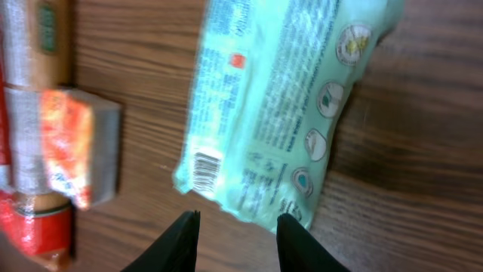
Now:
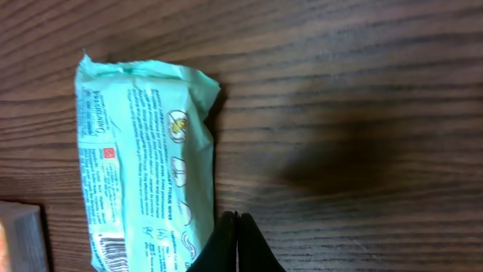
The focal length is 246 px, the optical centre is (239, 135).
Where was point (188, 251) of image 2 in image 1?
[295, 189]
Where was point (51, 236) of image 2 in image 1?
[125, 139]
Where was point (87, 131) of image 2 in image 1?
[222, 30]
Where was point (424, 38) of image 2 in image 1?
out of view
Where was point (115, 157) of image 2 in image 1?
[243, 68]
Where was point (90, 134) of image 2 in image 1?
[224, 33]
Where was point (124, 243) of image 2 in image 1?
[218, 164]
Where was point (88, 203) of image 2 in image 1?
[196, 112]
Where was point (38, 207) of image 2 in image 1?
[119, 106]
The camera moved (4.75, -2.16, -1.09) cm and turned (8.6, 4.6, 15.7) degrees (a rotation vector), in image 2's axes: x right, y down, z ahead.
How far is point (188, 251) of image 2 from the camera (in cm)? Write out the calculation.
Same point in image 1: (295, 189)
Lens distortion: small
Without the rotation = (295, 189) rotated by (-8.6, -4.6, -15.7) degrees = (294, 212)
Parallax in x = 294 - 188 = 106 px
Pixels from centre = 294 - 239 = 55 px
Depth = (focal length * move right - pixels from centre * move ahead) / parallax = (246 * 4.75 - 55 * (-1.09)) / 106 = (1168.5 - (-59.95)) / 106 = 1228.45 / 106 = 11.6 cm
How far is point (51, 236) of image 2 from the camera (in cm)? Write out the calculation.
Same point in image 1: (125, 139)
Lens distortion: small
Without the rotation = (125, 139) rotated by (-8.6, -4.6, -15.7) degrees = (108, 213)
Parallax in x = 108 - 51 = 57 px
Pixels from centre = 108 - 239 = -131 px
Depth = (focal length * move right - pixels from centre * move ahead) / parallax = (246 * 4.75 - (-131) * (-1.09)) / 57 = (1168.5 - 142.79) / 57 = 1025.71 / 57 = 18.0 cm
